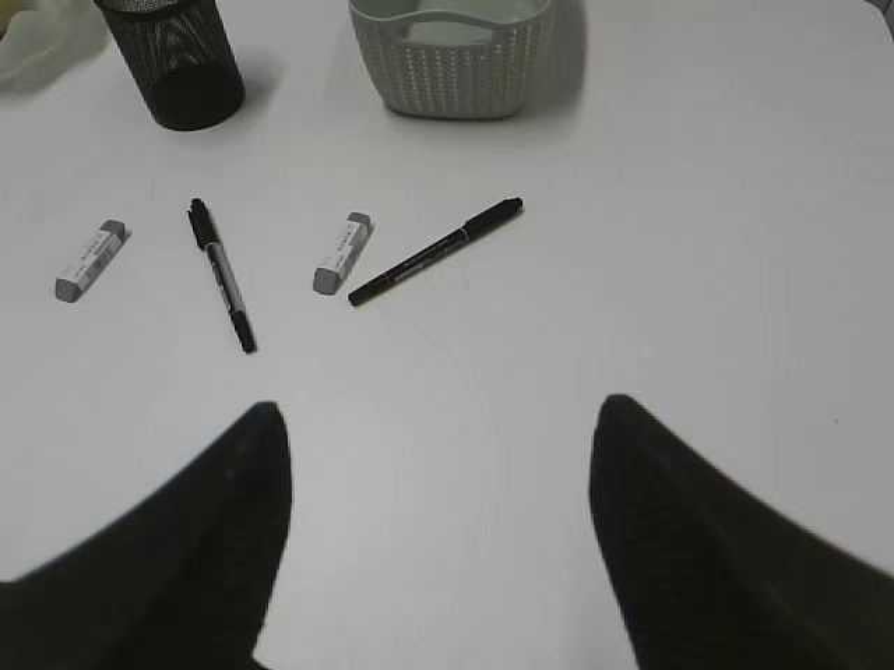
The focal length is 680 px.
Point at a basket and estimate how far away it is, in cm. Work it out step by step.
Location: (444, 59)
Edge pixels: (365, 59), (542, 59)
Apparent size = 542 - 365 = 177 px
Actual size: about 12.8 cm
Depth = focal length * actual size / apparent size = 680 * 12.8 / 177 = 49.2 cm
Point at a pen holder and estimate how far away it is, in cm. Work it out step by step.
Location: (172, 41)
Edge pixels: (133, 73), (224, 28)
Apparent size = sqrt((224 - 133)^2 + (73 - 28)^2) = 102 px
Actual size: about 7.5 cm
Depth = focal length * actual size / apparent size = 680 * 7.5 / 102 = 50.0 cm
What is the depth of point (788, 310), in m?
0.411
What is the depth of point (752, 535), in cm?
7.8
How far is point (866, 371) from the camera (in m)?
0.385
